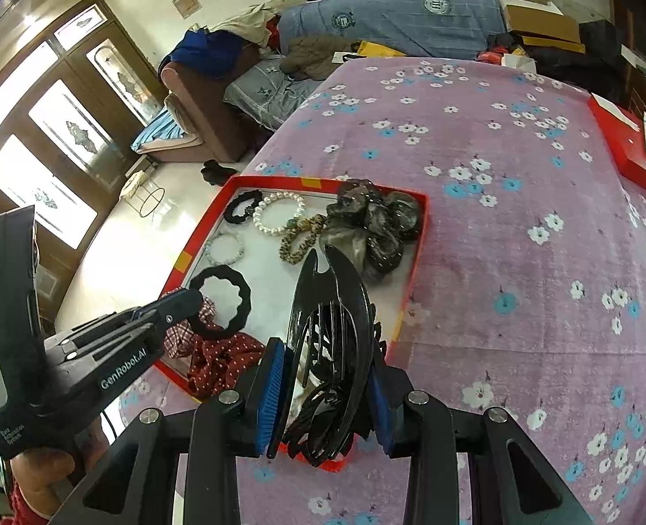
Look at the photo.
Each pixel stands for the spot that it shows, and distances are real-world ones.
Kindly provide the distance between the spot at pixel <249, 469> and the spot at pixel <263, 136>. ~178.1 cm
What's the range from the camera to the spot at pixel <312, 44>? ~126.7 cm
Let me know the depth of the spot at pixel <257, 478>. ~18.6 cm
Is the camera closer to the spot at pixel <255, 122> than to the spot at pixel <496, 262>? no
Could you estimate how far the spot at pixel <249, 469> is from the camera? ~19.2 cm
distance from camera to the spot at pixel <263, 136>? ~161.6 cm
